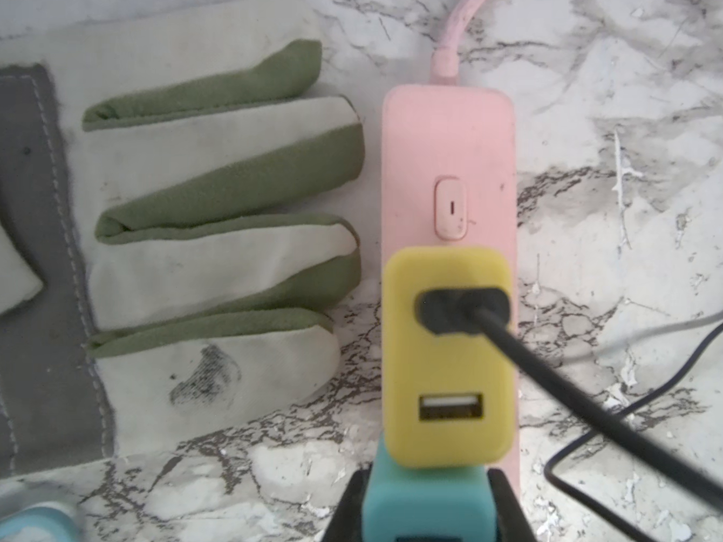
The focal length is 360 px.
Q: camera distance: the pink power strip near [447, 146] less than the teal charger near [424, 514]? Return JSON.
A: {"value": false}
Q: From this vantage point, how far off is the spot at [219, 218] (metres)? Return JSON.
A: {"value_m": 0.138}
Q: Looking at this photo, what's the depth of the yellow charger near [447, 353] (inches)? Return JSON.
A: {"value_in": 2.6}
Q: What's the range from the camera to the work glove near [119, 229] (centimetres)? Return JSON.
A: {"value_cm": 13.9}
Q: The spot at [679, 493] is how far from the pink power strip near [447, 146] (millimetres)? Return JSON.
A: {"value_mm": 163}
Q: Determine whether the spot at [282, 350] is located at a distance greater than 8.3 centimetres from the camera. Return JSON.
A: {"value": true}
